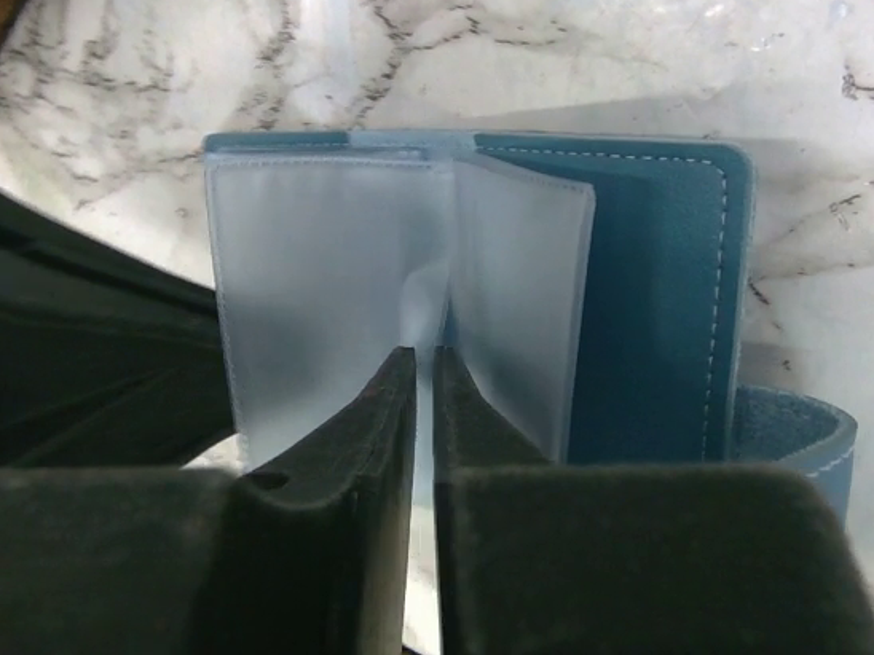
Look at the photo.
- How far should you strafe to line up with the card holder near [656, 294]? A rough figure will do.
- right 4cm
